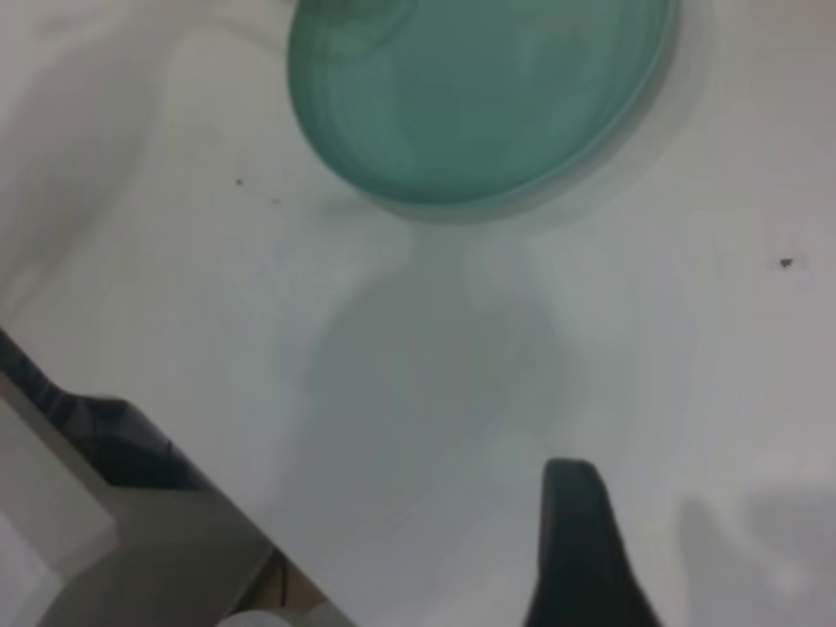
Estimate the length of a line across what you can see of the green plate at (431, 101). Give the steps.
True size ≈ 17.3 cm
Opposite edges: (293, 102), (634, 102)
Size in the image = 634 - 293 = 341 px
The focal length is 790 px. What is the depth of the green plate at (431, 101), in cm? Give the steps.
Distance = focal length · true size / size in the image = 790 · 17.3 / 341 = 40.1 cm
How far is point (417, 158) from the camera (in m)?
0.404
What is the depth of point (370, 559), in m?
0.372
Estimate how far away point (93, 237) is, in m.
0.488
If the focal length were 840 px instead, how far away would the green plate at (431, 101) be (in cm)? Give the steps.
Distance = focal length · true size / size in the image = 840 · 17.3 / 341 = 42.6 cm
